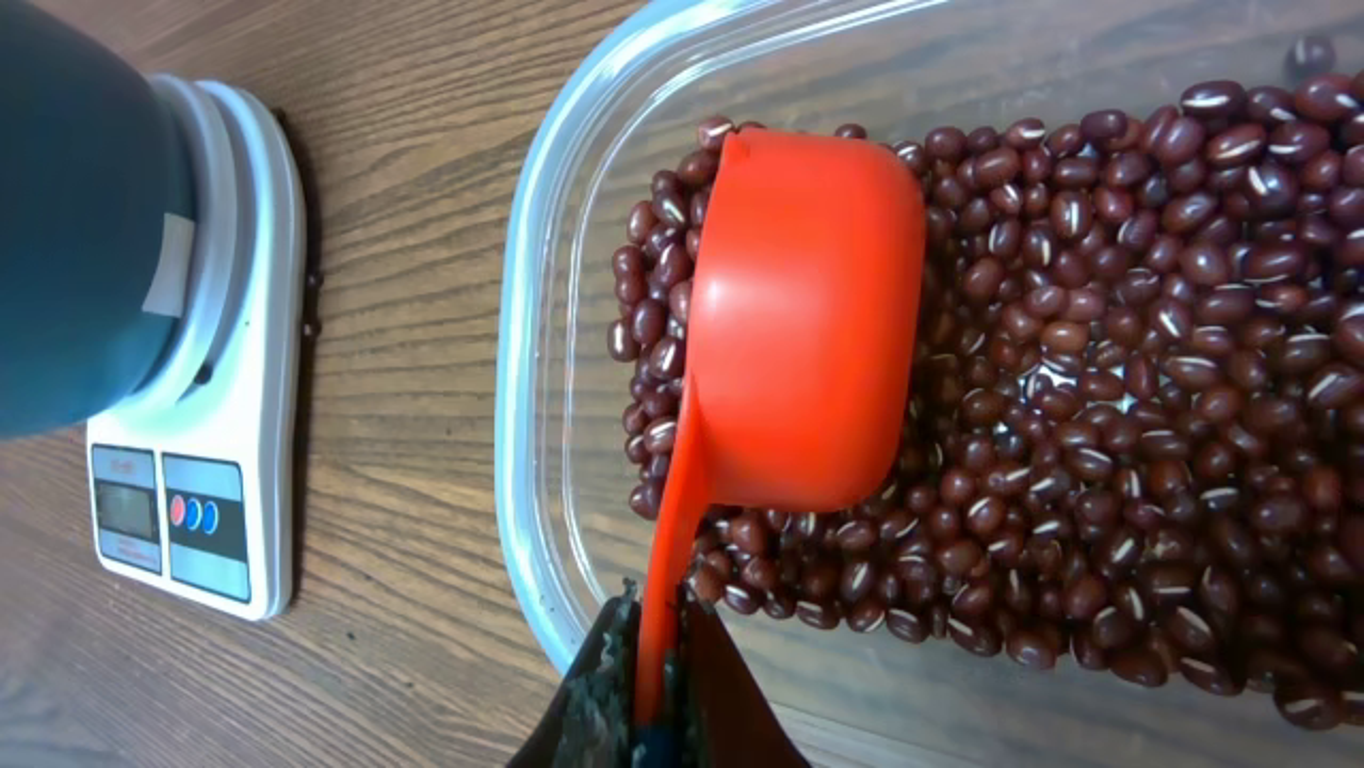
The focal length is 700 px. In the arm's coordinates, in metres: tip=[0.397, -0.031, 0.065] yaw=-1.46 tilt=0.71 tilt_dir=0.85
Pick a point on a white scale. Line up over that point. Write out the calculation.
White scale: pixel (192, 444)
Where the gripper would land: (769, 588)
Error right in the image ≈ -0.261 m
Error up in the image ≈ 0.020 m
Image right, in the arm's axes = (cos(yaw), sin(yaw)) = (cos(-1.46), sin(-1.46)) = (0.111, -0.994)
Image up, in the arm's axes = (-sin(yaw), cos(yaw)) = (0.994, 0.111)
Move = error right × image right + error up × image up = -0.261 × (0.111, -0.994) + 0.020 × (0.994, 0.111) = (-0.009, 0.262) m
Goal = tip + move = (0.397, -0.031) + (-0.009, 0.262) = (0.388, 0.231) m
Distance to move = √((-0.009)² + 0.262²) = 0.262 m
Already lined up (within 0.02 m)? 0.262 ≥ 0.02, so no
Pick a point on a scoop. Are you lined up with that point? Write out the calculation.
Scoop: pixel (806, 276)
Where the gripper would land: (769, 588)
Error right in the image ≈ 0.016 m
Error up in the image ≈ 0.048 m
Image right, in the arm's axes = (cos(yaw), sin(yaw)) = (cos(-1.46), sin(-1.46)) = (0.111, -0.994)
Image up, in the arm's axes = (-sin(yaw), cos(yaw)) = (0.994, 0.111)
Move = error right × image right + error up × image up = 0.016 × (0.111, -0.994) + 0.048 × (0.994, 0.111) = (0.049, -0.011) m
Goal = tip + move = (0.397, -0.031) + (0.049, -0.011) = (0.446, -0.042) m
Distance to move = √(0.049² + (-0.011)²) = 0.050 m
Lined up (within 0.02 m)? 0.050 ≥ 0.02, so no
